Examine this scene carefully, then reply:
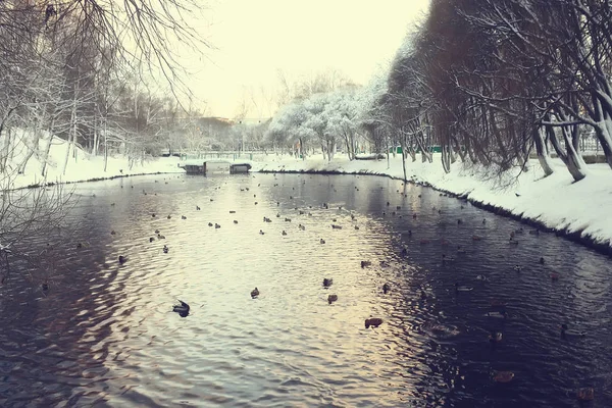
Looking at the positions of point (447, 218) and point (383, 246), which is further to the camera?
point (447, 218)

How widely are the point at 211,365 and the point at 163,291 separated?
5.66m

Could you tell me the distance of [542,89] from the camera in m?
24.0

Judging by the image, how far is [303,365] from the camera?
32.8 ft

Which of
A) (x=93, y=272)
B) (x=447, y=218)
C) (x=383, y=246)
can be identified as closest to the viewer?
(x=93, y=272)

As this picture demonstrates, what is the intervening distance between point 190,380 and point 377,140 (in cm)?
6993

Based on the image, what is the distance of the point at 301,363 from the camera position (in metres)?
10.1

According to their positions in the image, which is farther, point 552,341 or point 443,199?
point 443,199

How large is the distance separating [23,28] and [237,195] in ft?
124

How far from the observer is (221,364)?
10102mm

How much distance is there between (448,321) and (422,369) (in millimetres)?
2910

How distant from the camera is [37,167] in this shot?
59.0 m

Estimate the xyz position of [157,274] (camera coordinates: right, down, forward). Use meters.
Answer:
(-4.78, 2.28, 17.17)

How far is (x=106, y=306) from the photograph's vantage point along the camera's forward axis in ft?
44.8

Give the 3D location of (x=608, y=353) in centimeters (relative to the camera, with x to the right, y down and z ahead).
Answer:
(590, 291, 1039)

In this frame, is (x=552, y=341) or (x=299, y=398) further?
(x=552, y=341)

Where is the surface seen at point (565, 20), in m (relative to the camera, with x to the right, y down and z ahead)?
(10.86, -7.66, 22.30)

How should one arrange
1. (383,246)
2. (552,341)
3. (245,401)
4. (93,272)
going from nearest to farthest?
(245,401) < (552,341) < (93,272) < (383,246)

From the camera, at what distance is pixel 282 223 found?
92.8 feet

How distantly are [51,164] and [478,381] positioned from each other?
58.1m

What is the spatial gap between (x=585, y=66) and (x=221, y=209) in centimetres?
2295

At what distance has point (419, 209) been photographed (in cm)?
3416

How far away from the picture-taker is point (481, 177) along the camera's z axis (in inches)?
1517
